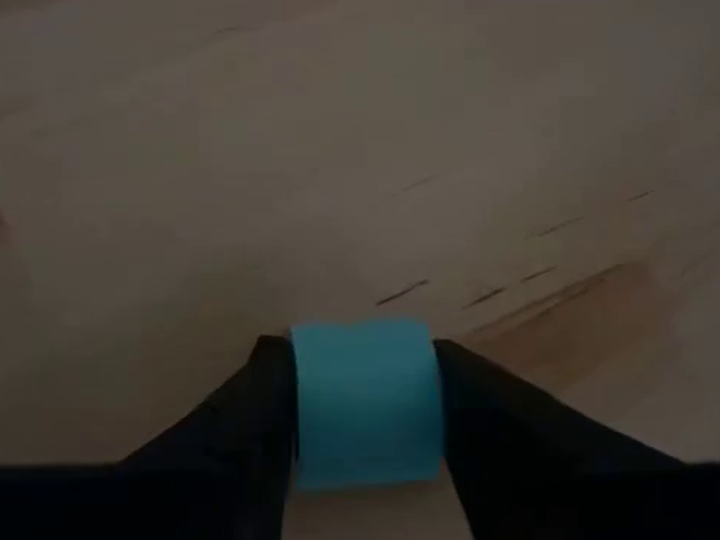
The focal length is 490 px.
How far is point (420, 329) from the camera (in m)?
0.100
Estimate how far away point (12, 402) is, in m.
0.098
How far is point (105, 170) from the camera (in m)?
0.104
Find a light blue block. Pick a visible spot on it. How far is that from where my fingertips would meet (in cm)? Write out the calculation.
Where the fingertips would meet: pixel (368, 359), depth ≈ 11.0 cm
Light blue block: pixel (368, 369), depth ≈ 9.3 cm
Ahead = object depth - fingertip depth = 9.3 - 11.0 = -1.7 cm
Right of the fingertips ≈ -0.1 cm
Down from the fingertips ≈ -0.1 cm
Distance = sqrt(ahead^2 + right^2 + down^2) = sqrt((-1.7)^2 + (-0.1)^2 + (-0.1)^2) = 1.7 cm
